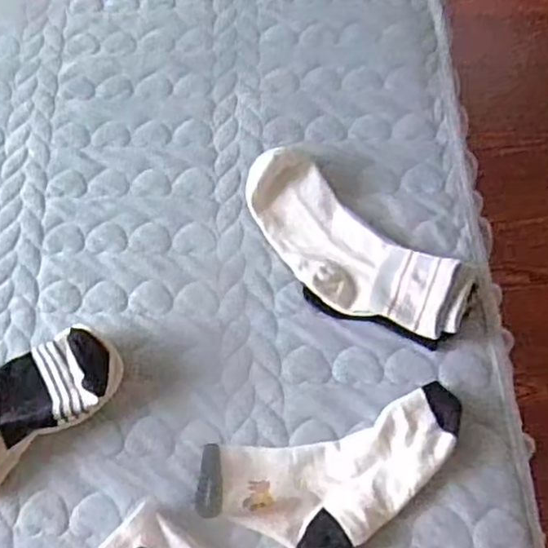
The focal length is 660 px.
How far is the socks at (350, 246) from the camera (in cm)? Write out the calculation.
Opposite edges: (245, 182), (458, 330)
Real size ≈ 23.7 cm
Apparent size = √((458 - 245)² + (330 - 182)²) = 259 px
Depth = focal length · real size / apparent size = 660 · 23.7 / 259 = 60.4 cm
